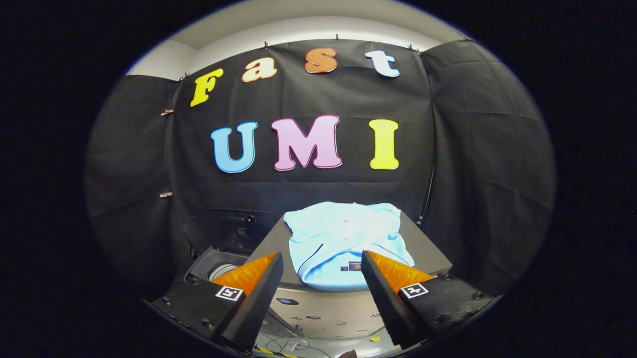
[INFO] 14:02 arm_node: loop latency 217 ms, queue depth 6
**Is the point near (423, 243) or the spot at pixel (364, 89) the nearer one?**
That would be the point near (423, 243).

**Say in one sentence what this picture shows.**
A fisheye view shows a two-fingered gripper in front of a folded light blue shirt, with colourful letters on a black cloth behind it.

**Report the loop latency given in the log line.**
217 ms

**please estimate depth for the spot at pixel (314, 165)**
The camera is 828 mm from the spot at pixel (314, 165).

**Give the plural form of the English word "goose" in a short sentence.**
The plural of "goose" is "geese".

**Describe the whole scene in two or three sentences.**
A wide fisheye camera looks past two gripper fingers with orange inner parts towards a light blue garment resting on a dark surface. Behind it hangs a black cloth with large coloured letters spelling "Fast UMI". A pale wall and ceiling show above the cloth.

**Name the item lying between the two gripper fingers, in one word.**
Shirt

**Under 320 mm from the camera, the spot at pixel (374, 141)?**
no

